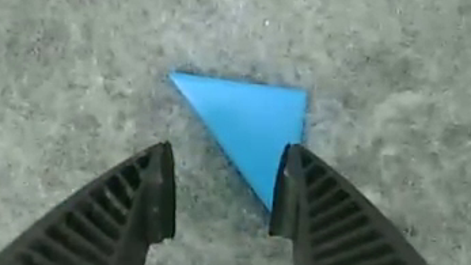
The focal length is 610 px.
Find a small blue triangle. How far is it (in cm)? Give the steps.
Pixel: (254, 118)
Edges: (219, 142), (290, 89)
Span in pixels = sqrt((290 - 219)**2 + (142 - 89)**2) = 89 px
Actual span ~ 2.2 cm
Distance from the camera = focal length * actual span / span in pixels = 610 * 2.2 / 89 = 15.1 cm
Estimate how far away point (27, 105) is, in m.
0.15
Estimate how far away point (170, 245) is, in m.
0.15
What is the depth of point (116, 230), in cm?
10.4
